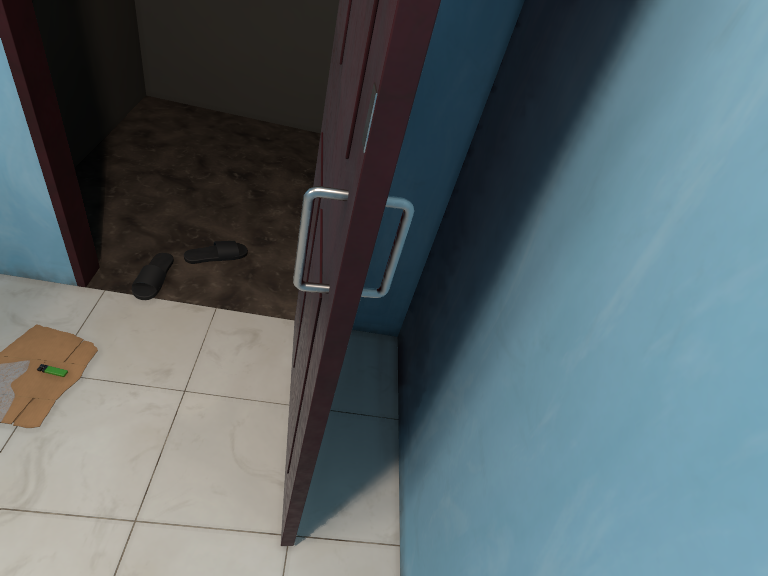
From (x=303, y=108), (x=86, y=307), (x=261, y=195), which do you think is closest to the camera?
(x=86, y=307)

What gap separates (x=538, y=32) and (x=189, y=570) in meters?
1.48

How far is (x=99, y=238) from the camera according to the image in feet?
6.24

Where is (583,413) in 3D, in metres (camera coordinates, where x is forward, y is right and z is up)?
(0.587, 0.251, -0.158)

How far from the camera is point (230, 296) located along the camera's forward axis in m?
1.84

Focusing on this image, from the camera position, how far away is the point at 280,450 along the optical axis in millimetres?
1439

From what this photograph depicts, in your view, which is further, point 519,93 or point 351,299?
point 519,93

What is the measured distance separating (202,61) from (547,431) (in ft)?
9.27

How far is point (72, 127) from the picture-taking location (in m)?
2.11

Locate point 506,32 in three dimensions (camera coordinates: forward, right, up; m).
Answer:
(1.115, 0.292, 0.610)

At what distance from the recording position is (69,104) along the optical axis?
6.756 feet

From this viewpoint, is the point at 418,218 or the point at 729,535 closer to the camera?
the point at 729,535

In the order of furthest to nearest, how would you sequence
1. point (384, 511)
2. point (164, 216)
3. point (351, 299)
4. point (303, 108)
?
point (303, 108) → point (164, 216) → point (384, 511) → point (351, 299)

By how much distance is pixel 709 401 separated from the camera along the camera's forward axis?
1.350ft

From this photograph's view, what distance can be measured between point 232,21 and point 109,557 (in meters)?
2.54

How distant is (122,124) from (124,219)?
848 millimetres

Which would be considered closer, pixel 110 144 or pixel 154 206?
pixel 154 206

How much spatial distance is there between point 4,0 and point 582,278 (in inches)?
55.29

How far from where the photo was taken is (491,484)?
0.81 m

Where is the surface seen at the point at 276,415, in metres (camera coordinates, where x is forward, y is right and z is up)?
(1.519, -0.350, -0.415)

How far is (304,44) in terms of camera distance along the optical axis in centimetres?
261.7

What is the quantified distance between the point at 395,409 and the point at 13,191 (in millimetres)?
1397

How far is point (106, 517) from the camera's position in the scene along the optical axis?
3.967 feet
